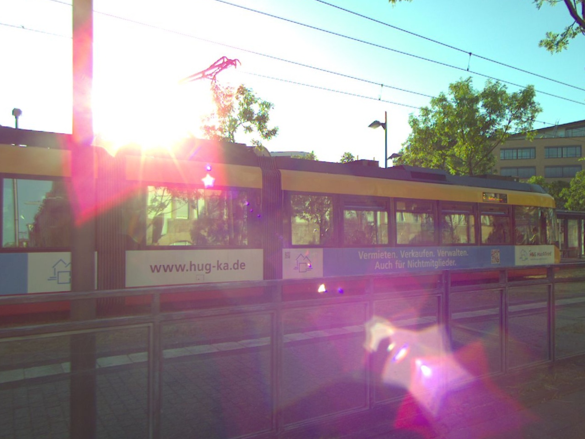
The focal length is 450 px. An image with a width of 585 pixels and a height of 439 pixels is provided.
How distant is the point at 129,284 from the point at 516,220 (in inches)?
486

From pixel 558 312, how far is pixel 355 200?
18.0 ft

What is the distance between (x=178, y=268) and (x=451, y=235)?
8395mm

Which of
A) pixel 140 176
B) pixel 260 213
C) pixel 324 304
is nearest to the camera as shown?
pixel 140 176

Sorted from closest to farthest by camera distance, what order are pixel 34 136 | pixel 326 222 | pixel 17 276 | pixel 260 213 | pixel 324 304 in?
pixel 17 276 → pixel 34 136 → pixel 324 304 → pixel 260 213 → pixel 326 222

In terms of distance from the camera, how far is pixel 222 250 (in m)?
9.31

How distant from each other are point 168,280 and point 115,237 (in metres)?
1.28

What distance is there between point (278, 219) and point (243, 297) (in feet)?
6.03

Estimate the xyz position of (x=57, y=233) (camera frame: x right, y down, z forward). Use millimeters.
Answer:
(-1109, 64, 2080)

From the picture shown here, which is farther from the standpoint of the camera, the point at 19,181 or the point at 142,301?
the point at 142,301

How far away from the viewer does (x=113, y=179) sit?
8.24 m

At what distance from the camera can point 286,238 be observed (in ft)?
33.6

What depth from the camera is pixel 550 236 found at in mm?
17142

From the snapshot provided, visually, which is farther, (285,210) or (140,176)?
(285,210)

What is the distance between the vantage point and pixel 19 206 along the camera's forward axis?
289 inches

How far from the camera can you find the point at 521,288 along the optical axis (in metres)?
12.1

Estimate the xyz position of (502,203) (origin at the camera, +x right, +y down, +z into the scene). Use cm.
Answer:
(686, -49, 1522)

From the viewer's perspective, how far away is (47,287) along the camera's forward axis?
752cm

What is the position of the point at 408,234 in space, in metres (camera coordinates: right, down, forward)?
(3.22, 0.40, 12.76)

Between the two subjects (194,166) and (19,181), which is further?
(194,166)

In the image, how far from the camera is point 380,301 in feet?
31.6

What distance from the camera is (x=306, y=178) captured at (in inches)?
419

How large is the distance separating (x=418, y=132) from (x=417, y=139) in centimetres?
61
